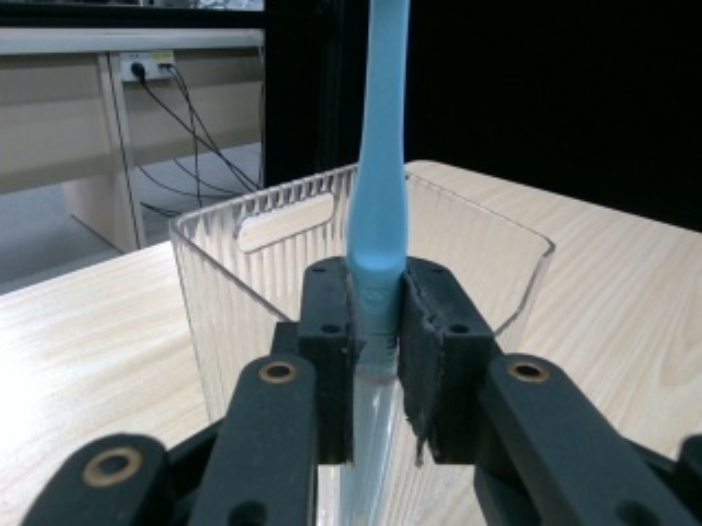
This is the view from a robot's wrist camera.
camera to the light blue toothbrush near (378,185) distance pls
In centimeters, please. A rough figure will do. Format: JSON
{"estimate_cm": 9}
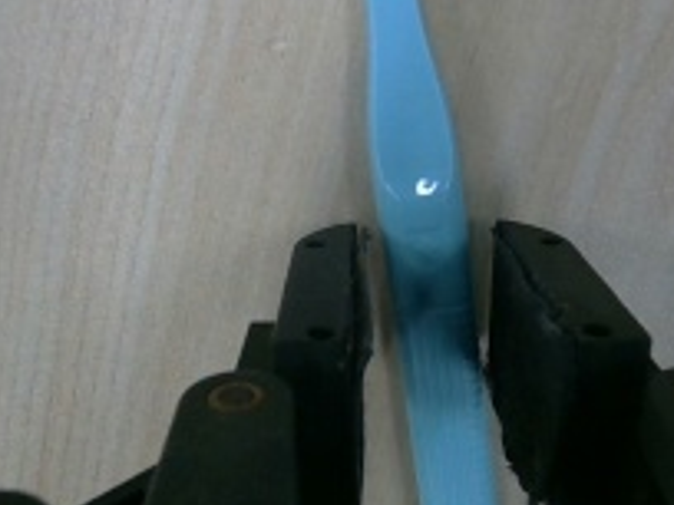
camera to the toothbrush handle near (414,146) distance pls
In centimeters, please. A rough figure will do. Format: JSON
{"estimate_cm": 10}
